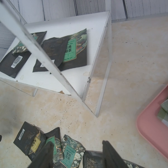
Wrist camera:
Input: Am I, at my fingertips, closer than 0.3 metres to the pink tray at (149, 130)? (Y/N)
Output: Y
